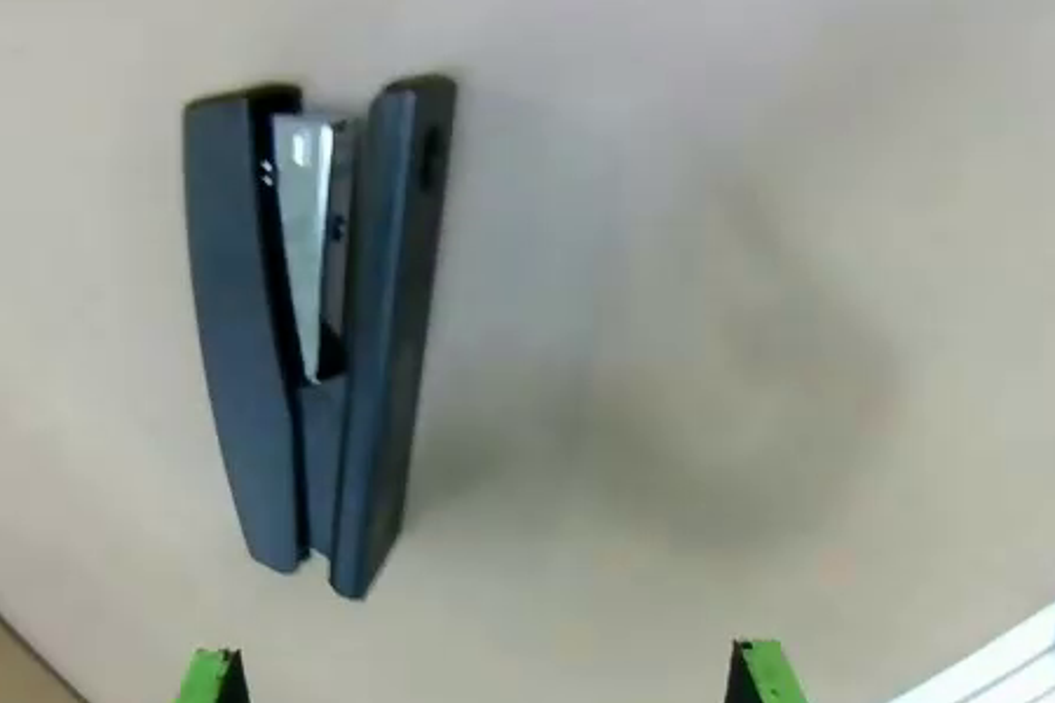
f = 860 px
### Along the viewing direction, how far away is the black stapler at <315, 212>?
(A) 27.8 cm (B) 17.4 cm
(B)

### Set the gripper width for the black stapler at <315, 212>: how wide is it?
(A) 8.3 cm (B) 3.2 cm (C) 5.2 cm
(C)

